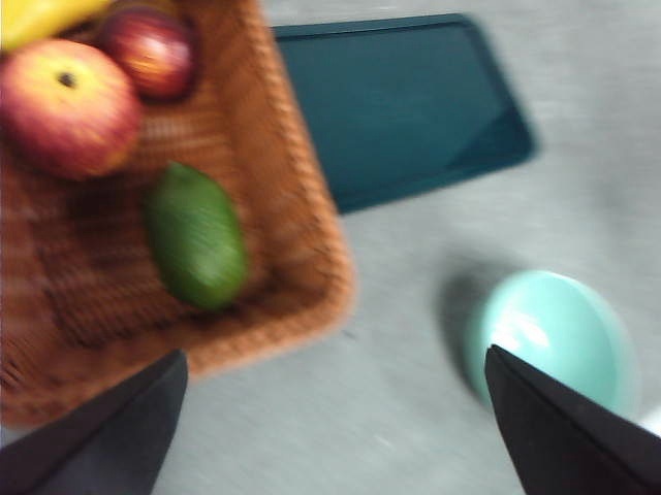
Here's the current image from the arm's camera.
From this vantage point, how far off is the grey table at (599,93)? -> 514 mm or so.
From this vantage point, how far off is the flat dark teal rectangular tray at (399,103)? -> 410 mm or so.
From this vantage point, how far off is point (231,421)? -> 292 mm or so.
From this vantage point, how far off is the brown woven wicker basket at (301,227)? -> 296 mm or so.
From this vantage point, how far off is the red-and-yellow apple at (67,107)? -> 237 mm or so.
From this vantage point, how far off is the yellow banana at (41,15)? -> 270 mm or so.
